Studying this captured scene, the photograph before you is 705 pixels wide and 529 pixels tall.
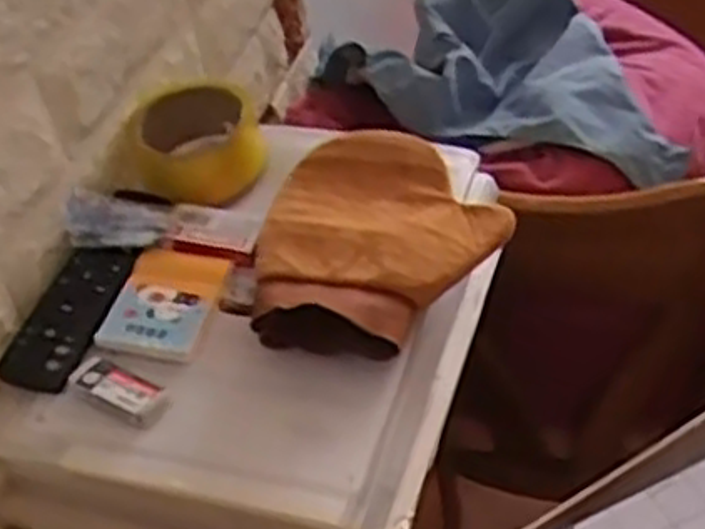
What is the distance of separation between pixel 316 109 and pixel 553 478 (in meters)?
0.523

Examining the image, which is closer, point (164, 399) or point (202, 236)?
point (164, 399)

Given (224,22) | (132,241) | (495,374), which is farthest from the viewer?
(495,374)

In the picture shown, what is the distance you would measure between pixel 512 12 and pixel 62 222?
560 mm

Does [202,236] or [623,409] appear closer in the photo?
[202,236]

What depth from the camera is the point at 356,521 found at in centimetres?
61.4

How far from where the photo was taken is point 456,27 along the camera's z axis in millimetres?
1090

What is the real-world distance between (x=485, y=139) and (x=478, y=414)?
0.378 m

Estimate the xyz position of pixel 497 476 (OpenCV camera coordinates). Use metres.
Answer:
(0.177, 0.259, 1.316)

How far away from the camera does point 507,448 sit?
1262 millimetres

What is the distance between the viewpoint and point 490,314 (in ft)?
3.392

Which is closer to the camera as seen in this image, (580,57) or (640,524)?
(640,524)

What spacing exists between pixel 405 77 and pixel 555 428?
1.431ft

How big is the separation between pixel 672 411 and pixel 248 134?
0.572 metres

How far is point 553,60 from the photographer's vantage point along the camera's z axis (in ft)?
3.455

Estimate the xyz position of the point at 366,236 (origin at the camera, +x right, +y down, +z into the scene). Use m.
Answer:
(0.010, -0.018, 0.719)

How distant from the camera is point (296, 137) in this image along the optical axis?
84.6 cm

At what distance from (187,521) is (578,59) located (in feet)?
1.956

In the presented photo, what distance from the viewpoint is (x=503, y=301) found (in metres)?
1.006

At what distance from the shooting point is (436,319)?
71.6 centimetres

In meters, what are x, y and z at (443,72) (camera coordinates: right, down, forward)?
(0.085, -0.177, 1.019)

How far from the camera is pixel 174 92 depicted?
852 millimetres

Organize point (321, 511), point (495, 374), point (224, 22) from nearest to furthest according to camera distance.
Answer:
point (321, 511) < point (224, 22) < point (495, 374)
